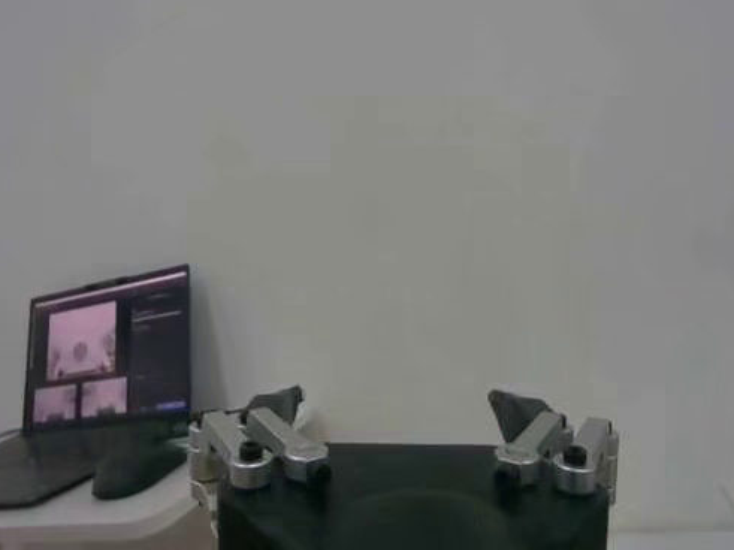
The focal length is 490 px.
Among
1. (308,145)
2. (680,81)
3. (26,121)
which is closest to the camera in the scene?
(680,81)

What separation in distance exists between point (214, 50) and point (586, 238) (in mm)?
649

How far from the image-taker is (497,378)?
665mm

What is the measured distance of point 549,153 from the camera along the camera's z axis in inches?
25.21

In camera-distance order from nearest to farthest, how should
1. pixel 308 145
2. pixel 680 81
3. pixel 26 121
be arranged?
pixel 680 81 → pixel 308 145 → pixel 26 121

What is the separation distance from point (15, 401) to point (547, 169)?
1.040 m

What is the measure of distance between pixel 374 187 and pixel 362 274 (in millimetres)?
127

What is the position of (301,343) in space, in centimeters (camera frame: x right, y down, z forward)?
(-10.0, 10.4, 75.7)

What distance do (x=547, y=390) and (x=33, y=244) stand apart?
0.945 meters

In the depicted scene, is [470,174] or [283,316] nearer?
[470,174]

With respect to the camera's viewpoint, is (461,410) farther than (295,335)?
No

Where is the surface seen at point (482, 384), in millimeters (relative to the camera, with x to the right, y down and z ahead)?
(158, 151, 672)

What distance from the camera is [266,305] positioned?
30.55 inches

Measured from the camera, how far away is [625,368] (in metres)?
0.614

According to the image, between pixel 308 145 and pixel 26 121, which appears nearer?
pixel 308 145

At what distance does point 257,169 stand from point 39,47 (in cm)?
53.7

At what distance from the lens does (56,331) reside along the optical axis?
0.883 meters

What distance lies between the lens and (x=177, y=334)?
2.569 feet

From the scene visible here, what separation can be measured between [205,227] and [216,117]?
0.181 metres

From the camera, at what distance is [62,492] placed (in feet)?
1.781

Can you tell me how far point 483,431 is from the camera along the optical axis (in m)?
0.671

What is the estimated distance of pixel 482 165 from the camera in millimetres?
669

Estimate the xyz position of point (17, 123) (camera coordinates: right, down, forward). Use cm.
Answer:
(-67.1, -29.0, 95.3)
